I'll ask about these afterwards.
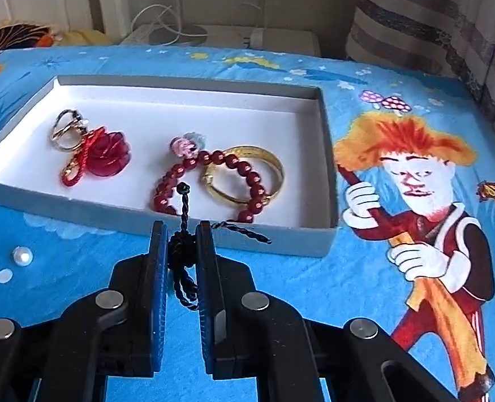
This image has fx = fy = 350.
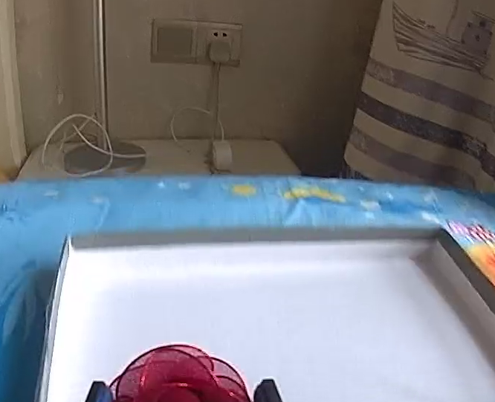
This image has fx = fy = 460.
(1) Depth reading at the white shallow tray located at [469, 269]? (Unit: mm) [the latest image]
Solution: 324
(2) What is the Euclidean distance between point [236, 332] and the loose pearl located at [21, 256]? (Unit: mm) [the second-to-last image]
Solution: 201
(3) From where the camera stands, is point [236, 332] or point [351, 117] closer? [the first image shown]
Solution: point [236, 332]
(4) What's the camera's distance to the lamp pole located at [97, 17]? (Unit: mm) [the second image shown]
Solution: 732
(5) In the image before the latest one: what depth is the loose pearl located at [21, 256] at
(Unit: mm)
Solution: 207
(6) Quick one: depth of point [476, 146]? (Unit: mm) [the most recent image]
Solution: 675
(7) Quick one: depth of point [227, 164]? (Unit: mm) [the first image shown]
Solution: 272
